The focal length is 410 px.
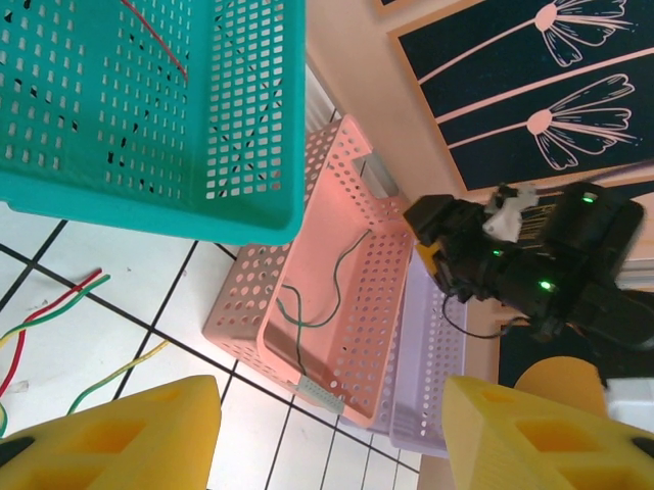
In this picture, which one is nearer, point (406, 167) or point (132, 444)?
point (132, 444)

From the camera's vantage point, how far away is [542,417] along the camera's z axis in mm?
71

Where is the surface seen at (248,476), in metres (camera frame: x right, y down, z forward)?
(-0.076, 0.227, 0.398)

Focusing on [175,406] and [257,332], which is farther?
[257,332]

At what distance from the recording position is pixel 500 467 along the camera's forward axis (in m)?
0.07

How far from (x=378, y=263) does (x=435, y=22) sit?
0.32m

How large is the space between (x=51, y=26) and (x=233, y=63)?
0.468 ft

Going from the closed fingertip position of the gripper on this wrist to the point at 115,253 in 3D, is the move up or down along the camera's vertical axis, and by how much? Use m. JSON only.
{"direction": "up", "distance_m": 0.029}

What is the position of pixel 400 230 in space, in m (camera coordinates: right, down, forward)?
(0.108, -0.025, 0.584)

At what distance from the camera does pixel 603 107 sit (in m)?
0.53

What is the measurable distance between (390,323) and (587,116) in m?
0.39

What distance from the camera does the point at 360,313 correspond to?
534 millimetres

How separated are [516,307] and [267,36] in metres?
0.33

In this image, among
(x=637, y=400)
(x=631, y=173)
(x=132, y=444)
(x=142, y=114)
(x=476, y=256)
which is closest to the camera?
(x=132, y=444)

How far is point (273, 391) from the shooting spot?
0.44 metres

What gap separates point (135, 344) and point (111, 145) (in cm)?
15.7

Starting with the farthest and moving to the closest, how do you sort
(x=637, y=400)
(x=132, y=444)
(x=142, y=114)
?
(x=142, y=114)
(x=637, y=400)
(x=132, y=444)

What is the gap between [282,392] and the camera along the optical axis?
0.45 meters

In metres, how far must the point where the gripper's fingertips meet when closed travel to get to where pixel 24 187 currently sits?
0.17

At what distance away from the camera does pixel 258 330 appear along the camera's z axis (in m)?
0.32

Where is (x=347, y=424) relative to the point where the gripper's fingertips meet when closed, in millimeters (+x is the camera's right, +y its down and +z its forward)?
(29, 203, 445)

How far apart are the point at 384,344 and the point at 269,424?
161mm

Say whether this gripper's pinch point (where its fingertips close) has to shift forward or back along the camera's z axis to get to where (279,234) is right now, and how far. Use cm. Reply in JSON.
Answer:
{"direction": "forward", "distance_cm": 21.7}

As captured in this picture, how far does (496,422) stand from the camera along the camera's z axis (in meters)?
0.07

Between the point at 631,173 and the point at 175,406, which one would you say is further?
the point at 631,173

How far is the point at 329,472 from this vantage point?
0.50 metres

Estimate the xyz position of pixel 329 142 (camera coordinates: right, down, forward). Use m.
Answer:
(0.005, -0.114, 0.439)
